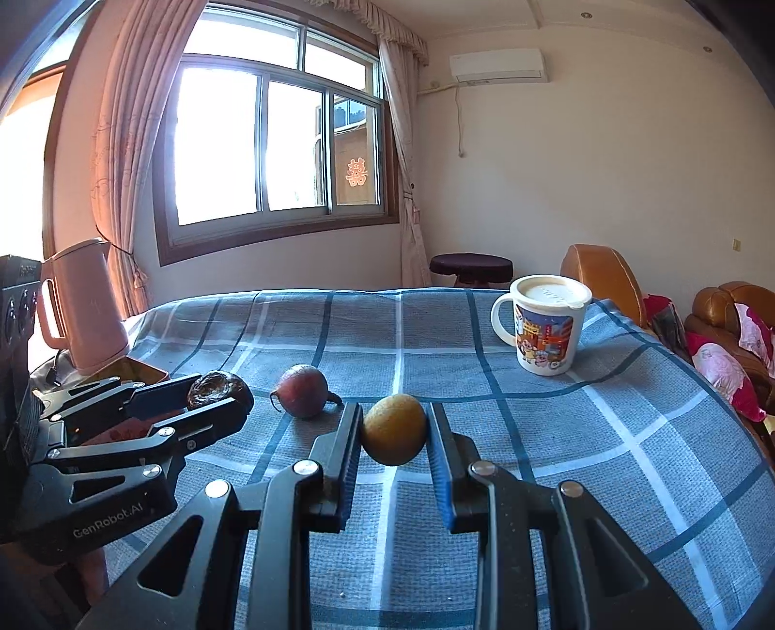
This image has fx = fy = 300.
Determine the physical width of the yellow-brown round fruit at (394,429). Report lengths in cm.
Roughly 2.8 centimetres

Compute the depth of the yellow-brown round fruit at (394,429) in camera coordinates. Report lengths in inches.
Roughly 4.1 inches

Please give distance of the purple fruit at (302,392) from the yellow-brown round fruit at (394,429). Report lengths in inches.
Roughly 6.6 inches

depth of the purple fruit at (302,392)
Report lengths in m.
Roughly 0.251 metres

